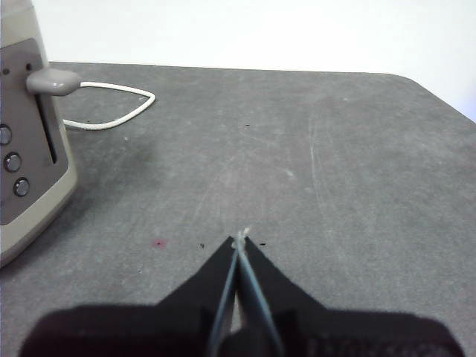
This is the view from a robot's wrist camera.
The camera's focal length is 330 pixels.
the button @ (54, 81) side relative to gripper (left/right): Left
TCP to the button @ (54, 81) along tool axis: 127 mm
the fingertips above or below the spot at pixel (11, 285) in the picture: Above
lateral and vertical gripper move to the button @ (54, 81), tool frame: 131 mm to the left / 50 mm up
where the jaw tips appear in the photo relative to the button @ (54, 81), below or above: Below
